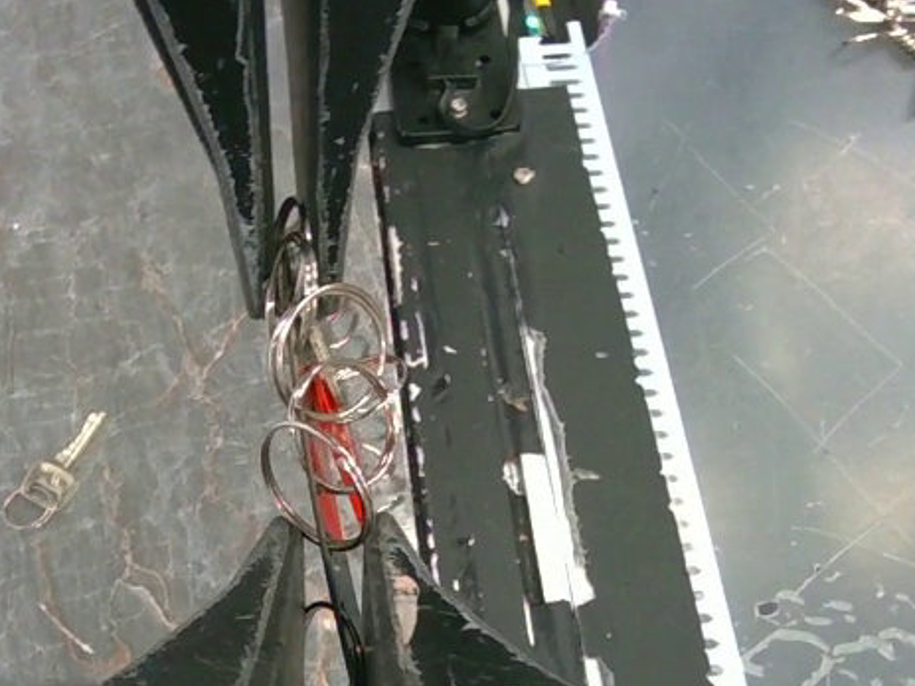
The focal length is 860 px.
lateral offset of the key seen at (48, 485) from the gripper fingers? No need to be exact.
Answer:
left 134 millimeters
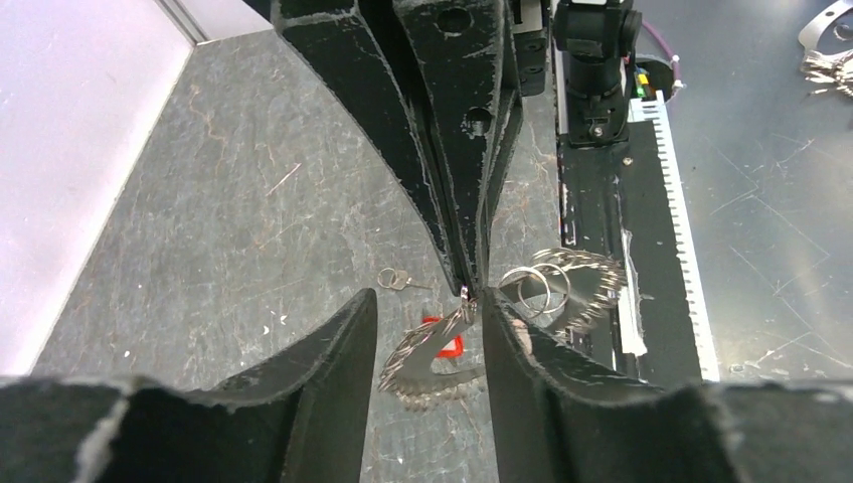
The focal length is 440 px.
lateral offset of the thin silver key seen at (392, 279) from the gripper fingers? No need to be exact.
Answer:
left 45 millimeters
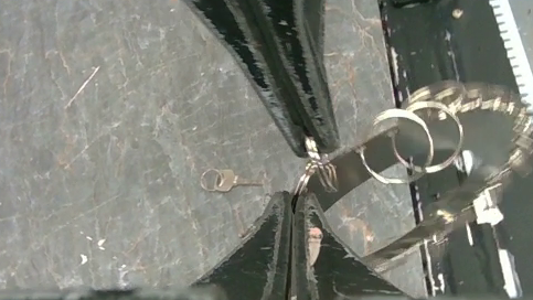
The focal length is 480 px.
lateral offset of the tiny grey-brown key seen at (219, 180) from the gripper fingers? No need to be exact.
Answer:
left 82 millimeters
